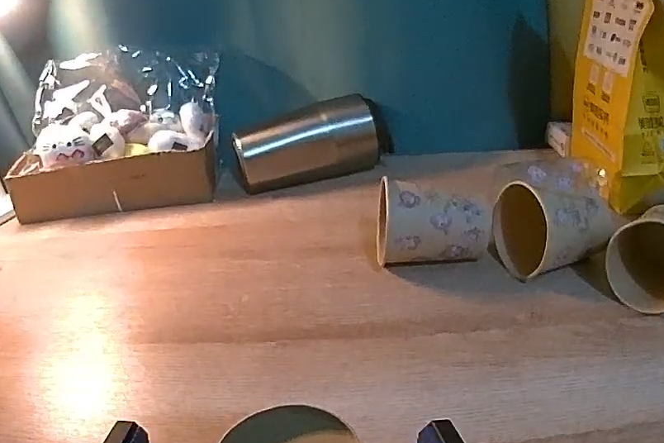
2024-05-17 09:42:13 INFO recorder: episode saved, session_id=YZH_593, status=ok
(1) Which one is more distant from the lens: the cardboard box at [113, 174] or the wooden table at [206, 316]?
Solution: The cardboard box is farther.
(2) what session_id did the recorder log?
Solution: The logged session_id is YZH_593.
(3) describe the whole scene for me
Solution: A wooden tabletop in front of a teal backdrop, with a cardboard box of small plush-looking items in clear plastic at the left and a metal tumbler lying on its side next to it. Patterned paper cups lie on their sides toward the right, near a yellow bag with printing on it. Two dark gripper tips and the rim of something round show at the bottom edge.
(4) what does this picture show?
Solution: A wooden table with a metal tumbler and several paper cups tipped on their sides, plus a cardboard box of plush-looking items and a yellow printed bag.
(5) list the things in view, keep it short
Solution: cardboard box, plush-looking items, clear plastic, metal tumbler, paper cups, yellow bag, wooden table, gripper tips
